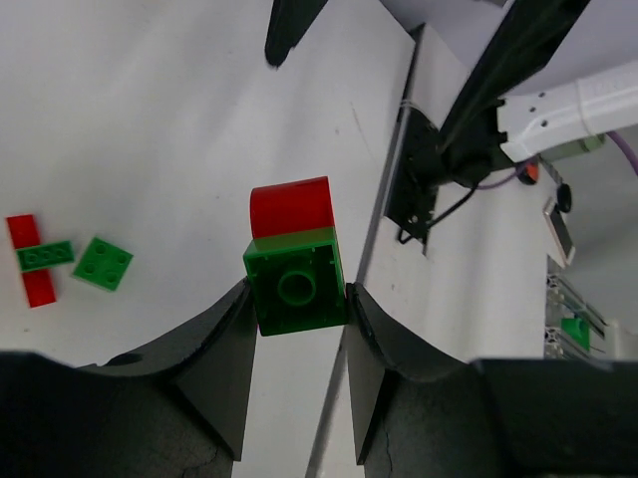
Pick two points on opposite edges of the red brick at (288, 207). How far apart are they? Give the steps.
Real size ~ 3.1 cm
Opposite edges: (250, 214), (331, 201)
Size in pixels = sqrt((331 - 250)**2 + (214 - 201)**2) = 82 px
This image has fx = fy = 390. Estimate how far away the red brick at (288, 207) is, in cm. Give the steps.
Distance = focal length * real size / size in pixels = 390 * 3.1 / 82 = 14.7 cm
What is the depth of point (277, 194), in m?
0.15
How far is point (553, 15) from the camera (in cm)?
13.9
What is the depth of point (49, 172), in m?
0.29
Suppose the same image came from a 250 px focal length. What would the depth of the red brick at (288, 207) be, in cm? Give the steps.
Distance = focal length * real size / size in pixels = 250 * 3.1 / 82 = 9.5 cm
